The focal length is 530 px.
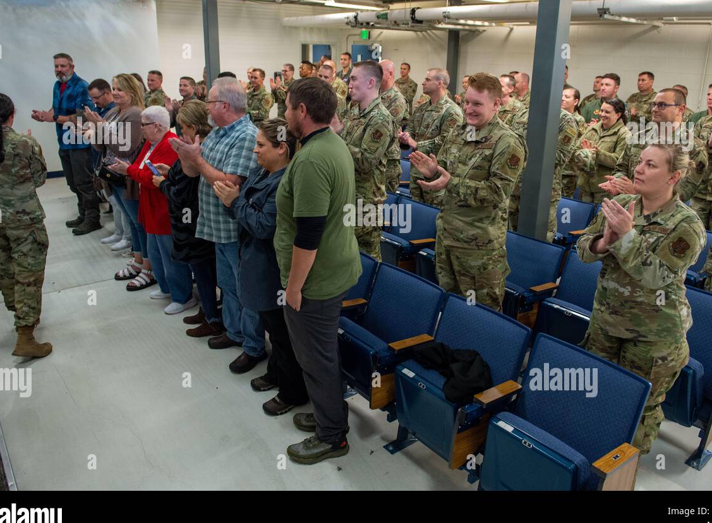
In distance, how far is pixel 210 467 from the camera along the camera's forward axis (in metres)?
2.59

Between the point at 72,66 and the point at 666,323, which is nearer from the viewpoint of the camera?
the point at 666,323

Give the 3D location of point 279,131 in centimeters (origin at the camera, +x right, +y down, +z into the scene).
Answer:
(-35, -61, 248)

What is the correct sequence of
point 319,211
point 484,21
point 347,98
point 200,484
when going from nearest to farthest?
point 319,211, point 200,484, point 347,98, point 484,21

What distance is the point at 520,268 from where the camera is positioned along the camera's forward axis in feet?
11.2

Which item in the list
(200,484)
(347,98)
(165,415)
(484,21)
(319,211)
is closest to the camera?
(319,211)

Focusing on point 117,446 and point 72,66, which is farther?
point 72,66

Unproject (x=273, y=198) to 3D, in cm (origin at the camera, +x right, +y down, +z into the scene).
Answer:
(-39, -30, 252)

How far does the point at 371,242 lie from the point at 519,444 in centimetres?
213

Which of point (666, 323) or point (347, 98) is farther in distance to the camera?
point (347, 98)

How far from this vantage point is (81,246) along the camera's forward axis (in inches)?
221

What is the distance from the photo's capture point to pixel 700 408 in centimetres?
244

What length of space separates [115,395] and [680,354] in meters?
2.96

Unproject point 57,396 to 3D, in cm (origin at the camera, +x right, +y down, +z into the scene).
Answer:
(-173, 78, 318)

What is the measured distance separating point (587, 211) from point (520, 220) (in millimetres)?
859

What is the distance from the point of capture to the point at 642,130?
4.22 m

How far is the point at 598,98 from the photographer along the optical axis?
312 inches

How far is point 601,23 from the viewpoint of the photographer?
9.22 m

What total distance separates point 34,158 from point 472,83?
2.80 metres

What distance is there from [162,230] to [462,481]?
2630 millimetres

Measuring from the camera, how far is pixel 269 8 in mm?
13245

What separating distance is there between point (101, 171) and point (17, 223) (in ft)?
4.06

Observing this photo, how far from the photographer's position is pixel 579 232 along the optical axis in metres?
4.00
